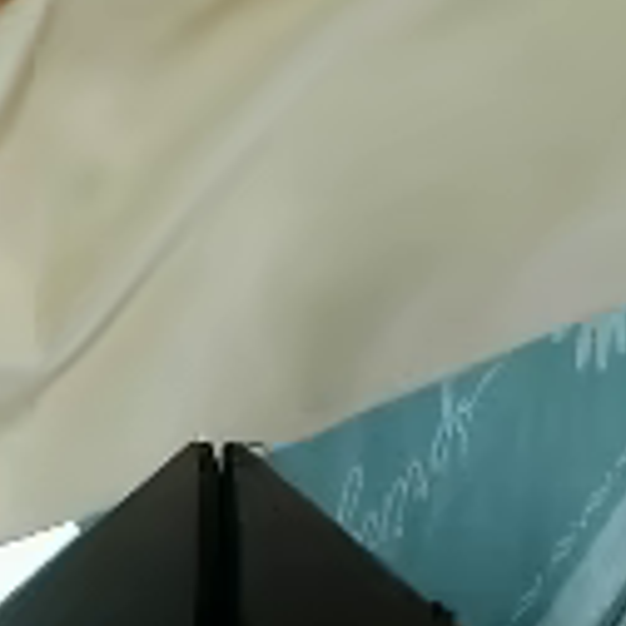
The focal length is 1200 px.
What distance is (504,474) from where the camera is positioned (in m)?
0.499

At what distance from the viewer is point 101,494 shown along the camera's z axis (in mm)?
319

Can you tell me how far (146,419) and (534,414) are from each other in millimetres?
234

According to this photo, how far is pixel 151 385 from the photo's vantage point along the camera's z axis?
1.080 ft

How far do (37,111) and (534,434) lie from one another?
296 mm

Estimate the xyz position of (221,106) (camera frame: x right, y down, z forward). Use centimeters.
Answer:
(-2.6, -5.9, 33.7)

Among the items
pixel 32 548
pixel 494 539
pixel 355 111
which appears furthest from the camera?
pixel 494 539

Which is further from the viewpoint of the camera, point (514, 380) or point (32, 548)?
point (514, 380)

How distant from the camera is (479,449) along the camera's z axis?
1.581ft

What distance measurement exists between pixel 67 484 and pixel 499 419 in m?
0.231

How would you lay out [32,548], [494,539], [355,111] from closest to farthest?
[32,548]
[355,111]
[494,539]

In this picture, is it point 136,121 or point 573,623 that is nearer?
point 136,121

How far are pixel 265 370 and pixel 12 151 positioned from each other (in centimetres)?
11.6

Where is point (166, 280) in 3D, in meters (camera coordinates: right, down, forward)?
(-0.041, -0.009, 0.331)

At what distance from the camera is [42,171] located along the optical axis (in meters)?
0.293

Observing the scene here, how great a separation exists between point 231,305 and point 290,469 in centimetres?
6.7

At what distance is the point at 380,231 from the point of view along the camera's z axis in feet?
1.309

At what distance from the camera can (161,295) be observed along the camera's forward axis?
0.330 m

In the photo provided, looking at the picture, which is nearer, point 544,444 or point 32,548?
point 32,548

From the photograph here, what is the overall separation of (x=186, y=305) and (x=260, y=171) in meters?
0.048

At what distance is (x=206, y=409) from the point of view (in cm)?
34.8

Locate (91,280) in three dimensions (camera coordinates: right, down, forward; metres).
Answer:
(-0.057, -0.008, 0.308)

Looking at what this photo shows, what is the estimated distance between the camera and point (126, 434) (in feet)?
1.061
